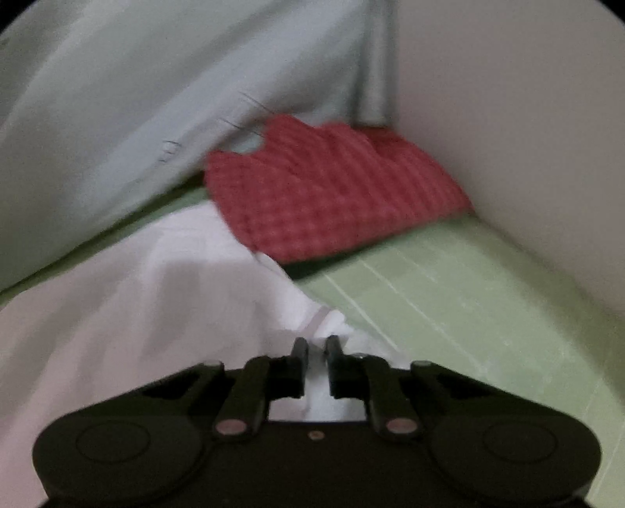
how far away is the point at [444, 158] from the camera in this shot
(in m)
Looks like 0.306 m.

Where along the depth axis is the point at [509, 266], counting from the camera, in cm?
That's 24.3 cm.

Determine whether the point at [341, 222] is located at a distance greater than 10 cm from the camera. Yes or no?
Yes.

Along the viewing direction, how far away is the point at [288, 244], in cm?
I'd say 24.1 cm.

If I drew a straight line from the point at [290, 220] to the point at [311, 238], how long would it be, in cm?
That's roughly 2.4 cm.

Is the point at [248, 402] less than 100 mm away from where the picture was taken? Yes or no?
Yes.

